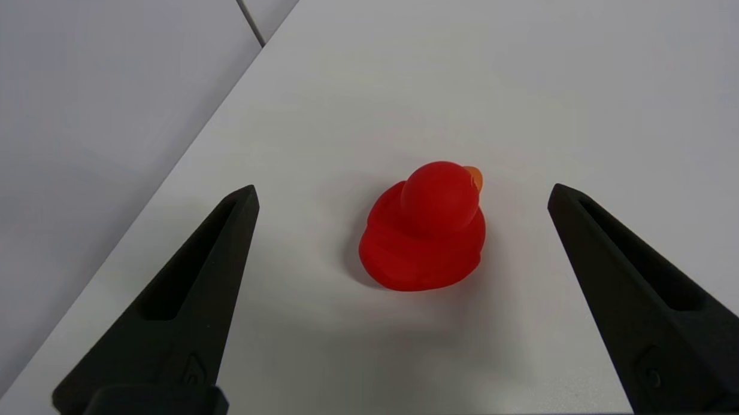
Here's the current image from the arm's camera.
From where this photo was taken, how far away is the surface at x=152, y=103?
The surface at x=152, y=103 sits about 19.5 cm away.
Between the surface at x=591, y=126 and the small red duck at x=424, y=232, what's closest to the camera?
Should be the small red duck at x=424, y=232.
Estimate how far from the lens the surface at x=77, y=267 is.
Somewhere near 18.9 cm.
